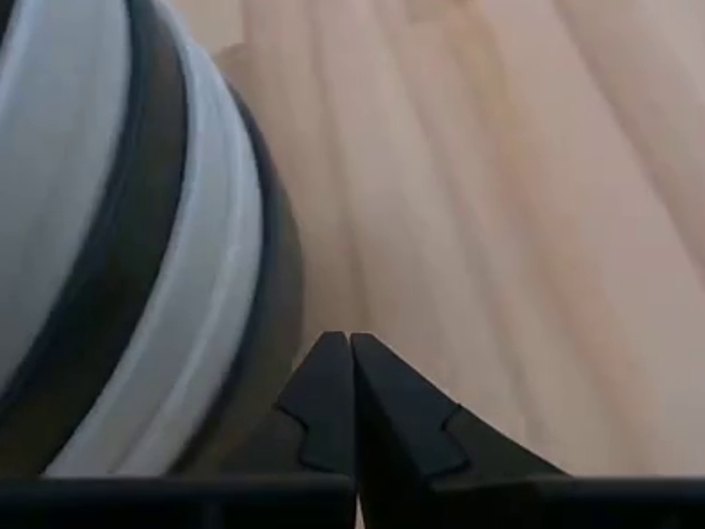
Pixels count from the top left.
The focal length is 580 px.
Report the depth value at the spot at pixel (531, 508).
43 mm
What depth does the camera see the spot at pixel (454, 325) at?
186 mm
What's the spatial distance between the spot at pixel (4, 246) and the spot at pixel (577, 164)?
171 mm
